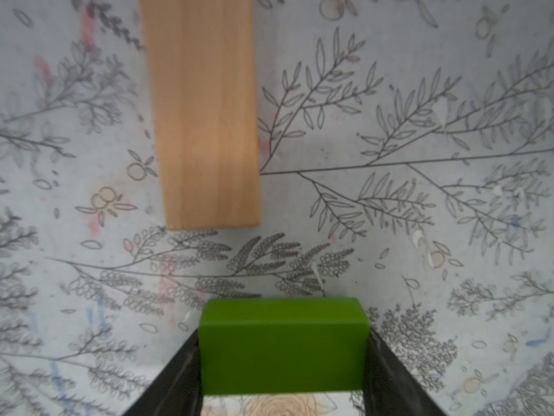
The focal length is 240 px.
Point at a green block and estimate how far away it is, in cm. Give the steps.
Position in the image: (290, 345)
Edges: (199, 347), (367, 344)
Apparent span = √((367 - 199)² + (347 - 344)²) = 168 px
Physical span ≈ 6.0 cm
Depth = focal length × physical span / apparent span = 240 × 6.0 / 168 = 8.6 cm
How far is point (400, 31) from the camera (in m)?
0.082
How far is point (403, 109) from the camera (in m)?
0.088
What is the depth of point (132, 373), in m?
0.097
